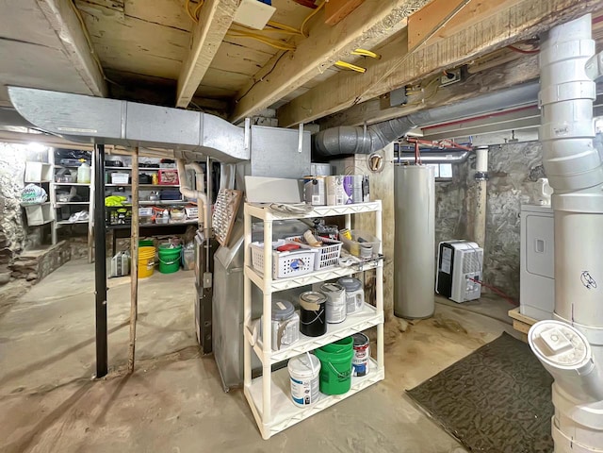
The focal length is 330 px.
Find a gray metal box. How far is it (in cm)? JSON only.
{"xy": [279, 153], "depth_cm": 213.6}
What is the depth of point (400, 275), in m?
2.977
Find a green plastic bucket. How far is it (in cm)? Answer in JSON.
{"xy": [335, 367], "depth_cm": 186.0}
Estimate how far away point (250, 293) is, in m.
1.951
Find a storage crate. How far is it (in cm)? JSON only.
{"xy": [285, 260], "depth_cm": 167.0}
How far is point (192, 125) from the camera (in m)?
1.772
